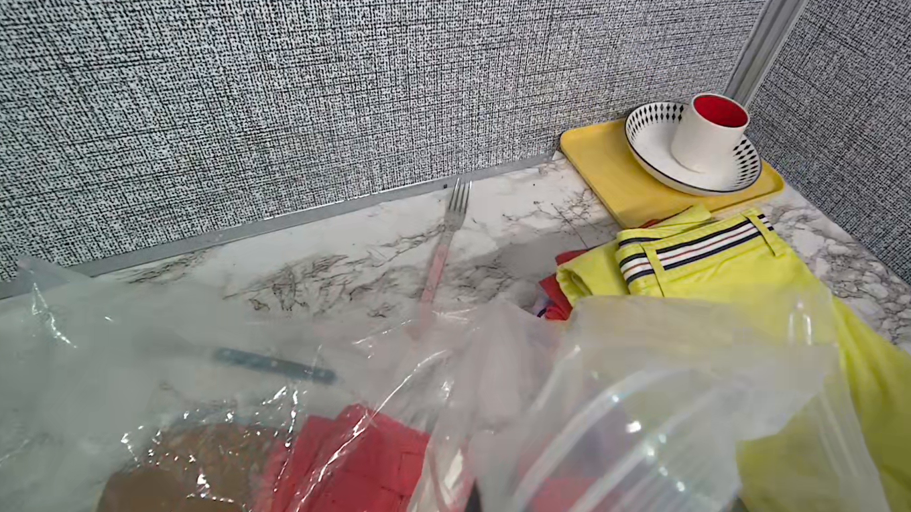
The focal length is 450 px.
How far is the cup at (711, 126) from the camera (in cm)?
62.1
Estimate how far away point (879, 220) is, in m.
0.65
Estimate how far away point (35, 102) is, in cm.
39.3
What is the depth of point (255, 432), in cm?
36.1
